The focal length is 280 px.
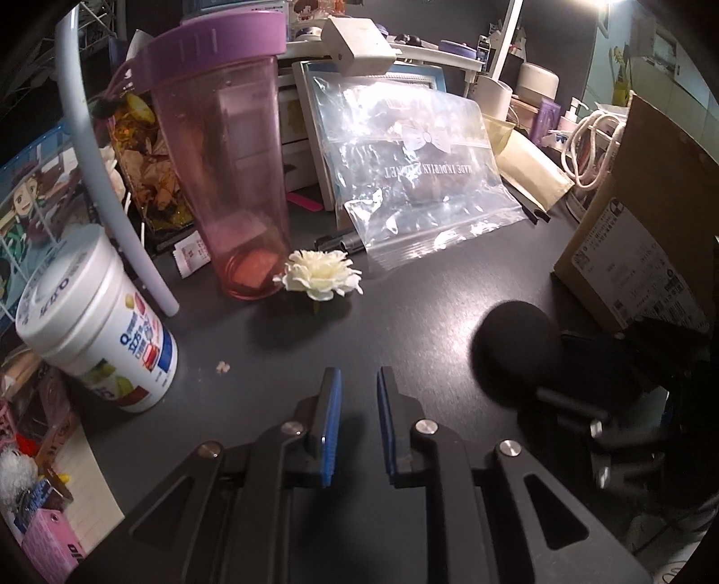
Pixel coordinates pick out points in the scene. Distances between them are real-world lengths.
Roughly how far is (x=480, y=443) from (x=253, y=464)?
0.389 feet

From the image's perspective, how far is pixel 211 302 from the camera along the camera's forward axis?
17.6 cm

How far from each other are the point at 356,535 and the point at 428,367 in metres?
0.102

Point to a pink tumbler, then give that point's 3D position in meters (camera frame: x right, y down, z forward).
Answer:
[234, 179], at (-0.060, -0.060, 0.115)

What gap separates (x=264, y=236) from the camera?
15.0 centimetres

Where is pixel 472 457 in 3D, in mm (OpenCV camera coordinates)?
(34, 46, 68)

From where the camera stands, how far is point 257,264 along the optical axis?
6.30 inches

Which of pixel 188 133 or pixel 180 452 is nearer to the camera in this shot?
pixel 188 133

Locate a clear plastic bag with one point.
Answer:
(418, 166)

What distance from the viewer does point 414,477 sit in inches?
2.60

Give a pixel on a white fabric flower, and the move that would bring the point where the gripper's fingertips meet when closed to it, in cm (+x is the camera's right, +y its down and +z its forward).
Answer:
(323, 275), offset (-1.9, -5.0, 1.9)

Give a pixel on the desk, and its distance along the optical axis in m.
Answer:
(404, 315), 0.176 m

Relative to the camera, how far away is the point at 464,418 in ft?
0.444

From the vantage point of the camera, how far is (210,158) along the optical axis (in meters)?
0.100

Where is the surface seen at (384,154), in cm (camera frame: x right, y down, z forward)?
(2.1, -12.0, 19.9)

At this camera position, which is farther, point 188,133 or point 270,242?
point 270,242

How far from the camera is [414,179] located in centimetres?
21.4

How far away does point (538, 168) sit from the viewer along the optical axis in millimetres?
266

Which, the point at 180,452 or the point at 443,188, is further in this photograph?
the point at 443,188

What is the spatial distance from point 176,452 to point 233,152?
0.522 feet

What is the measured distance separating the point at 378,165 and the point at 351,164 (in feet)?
0.081
